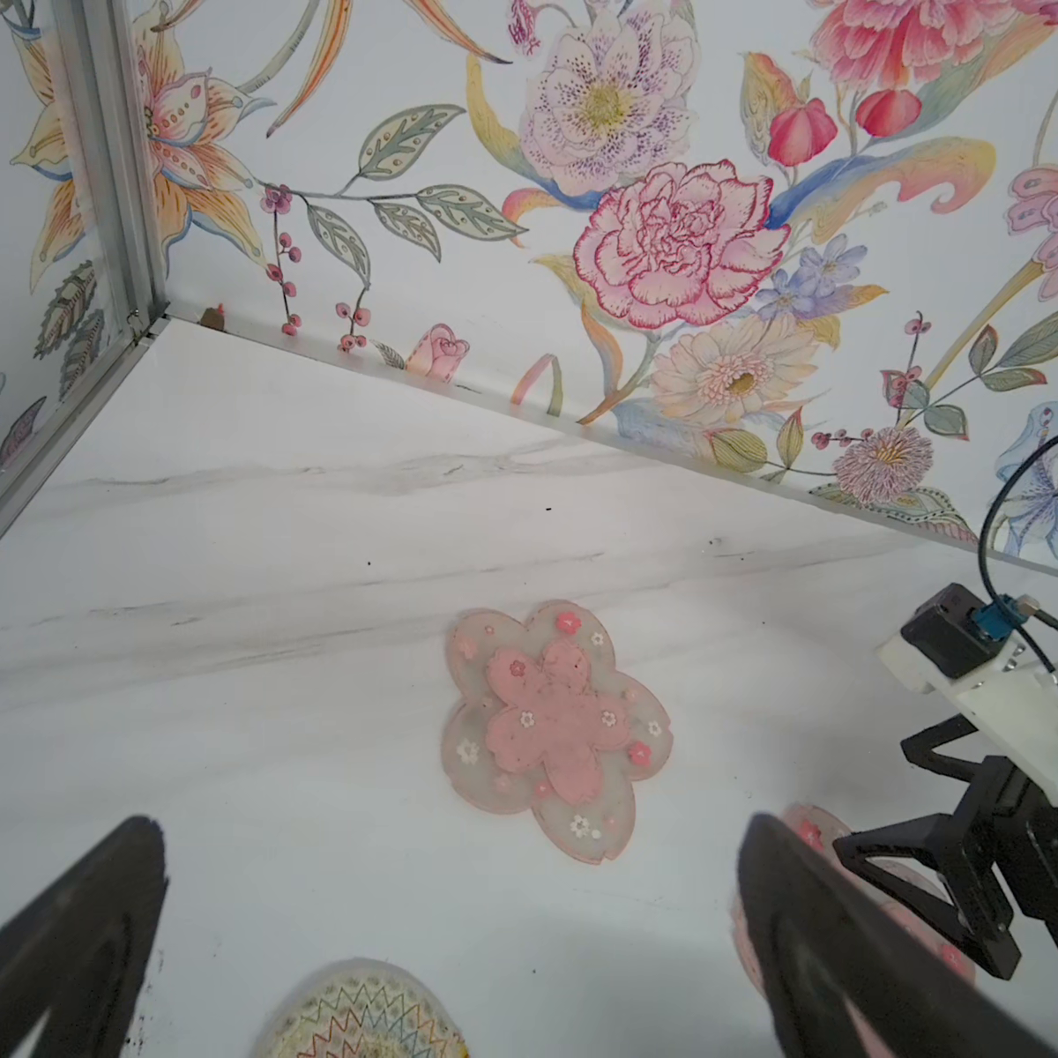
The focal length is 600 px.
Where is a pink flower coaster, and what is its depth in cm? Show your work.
Location: (557, 733)
Opposite edges: (450, 668), (656, 772)
Size in the image = sqrt((656 - 450)**2 + (772 - 668)**2) = 231 px
Real size ~ 14.2 cm
Depth = focal length * real size / size in the image = 600 * 14.2 / 231 = 36.9 cm
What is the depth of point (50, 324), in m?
0.465
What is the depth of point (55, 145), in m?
0.422
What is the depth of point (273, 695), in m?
0.346
